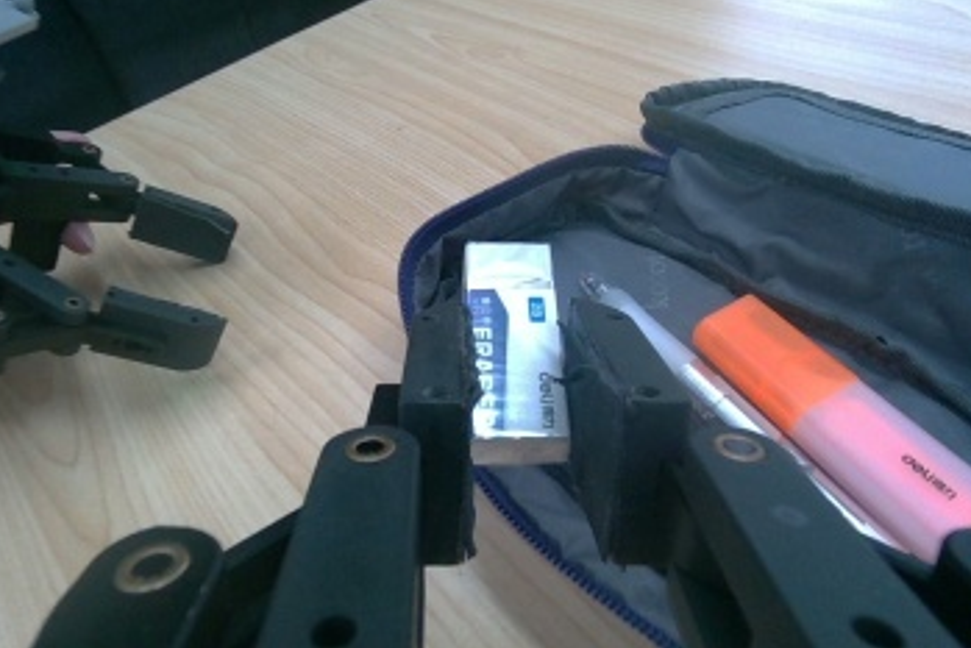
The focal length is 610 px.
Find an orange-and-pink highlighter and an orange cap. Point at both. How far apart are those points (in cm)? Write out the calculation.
Orange-and-pink highlighter: pixel (927, 496), depth ≈ 14.0 cm
Orange cap: pixel (780, 368), depth ≈ 16.8 cm
Difference in the image plane ≈ 3.4 cm
Depth difference = 16.8 - 14.0 = 2.8 cm
Straight-line distance = sqrt(difference in the image plane^2 + depth difference^2) = sqrt(3.4^2 + 2.8^2) = 4.4 cm
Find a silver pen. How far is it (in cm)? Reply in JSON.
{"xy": [724, 404], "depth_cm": 17.1}
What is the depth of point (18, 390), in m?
0.241
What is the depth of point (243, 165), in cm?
33.2
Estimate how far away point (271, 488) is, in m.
0.193
